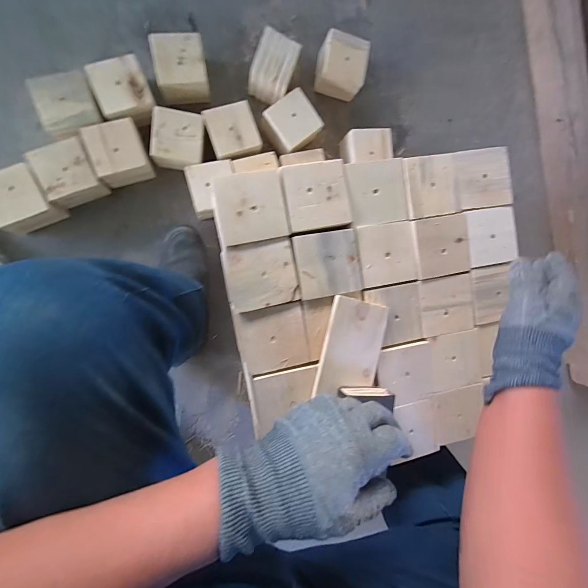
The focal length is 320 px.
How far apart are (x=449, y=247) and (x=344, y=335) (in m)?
0.22

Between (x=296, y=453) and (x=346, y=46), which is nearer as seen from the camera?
(x=296, y=453)

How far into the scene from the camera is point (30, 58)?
0.65 metres

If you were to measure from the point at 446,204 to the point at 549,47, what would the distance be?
28.56 inches

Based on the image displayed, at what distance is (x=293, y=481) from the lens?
0.779 feet

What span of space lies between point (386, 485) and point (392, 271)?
11.58 inches

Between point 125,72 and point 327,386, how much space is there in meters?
0.68

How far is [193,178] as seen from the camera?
2.065 ft

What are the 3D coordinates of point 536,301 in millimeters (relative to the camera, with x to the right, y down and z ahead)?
(269, 9, 353)

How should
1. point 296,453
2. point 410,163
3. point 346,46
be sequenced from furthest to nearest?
1. point 346,46
2. point 410,163
3. point 296,453

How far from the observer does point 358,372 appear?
463 millimetres

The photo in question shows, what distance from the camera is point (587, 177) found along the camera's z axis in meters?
0.81

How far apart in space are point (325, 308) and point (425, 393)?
0.22 m

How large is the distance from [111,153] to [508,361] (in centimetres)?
72.6

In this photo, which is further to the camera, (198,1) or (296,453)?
(198,1)

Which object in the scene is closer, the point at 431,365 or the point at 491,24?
the point at 431,365

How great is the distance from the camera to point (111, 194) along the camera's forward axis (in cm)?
68.1

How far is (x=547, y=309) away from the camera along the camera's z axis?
348 millimetres

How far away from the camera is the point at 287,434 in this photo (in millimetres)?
270

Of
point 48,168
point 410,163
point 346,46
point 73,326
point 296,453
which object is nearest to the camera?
point 73,326

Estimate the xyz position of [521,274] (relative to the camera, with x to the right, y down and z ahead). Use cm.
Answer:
(26.7, -2.3, 37.3)

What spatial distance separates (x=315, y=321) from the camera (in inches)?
18.16

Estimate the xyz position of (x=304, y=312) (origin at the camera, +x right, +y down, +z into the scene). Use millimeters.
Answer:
(16, 27, 458)
